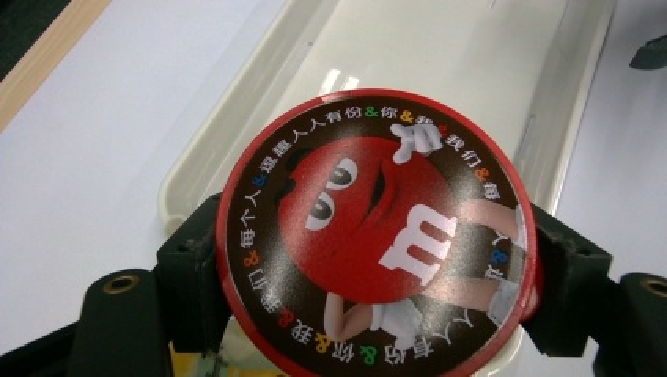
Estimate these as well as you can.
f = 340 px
Depth to the point at 658,220, please. (Unit: millimetres) Just the number.
211
How far off is the point at 501,362 from the point at 340,318 in millimetres? Just the number.
132
Give me the range from the camera to the point at 258,65. (Unit: millimetres) Just the number.
242
How far off is the point at 340,318 from whoever took this picture in millimetres? Just the number.
66
How far from the camera would you say the point at 501,362 is in millimetres? Just the number.
158
I'd like to know the distance between the point at 258,65 and the point at 329,362. (Unit: millimetres) Just the number.
221
the point at 183,351 or the point at 458,18 nearer to camera
point at 183,351
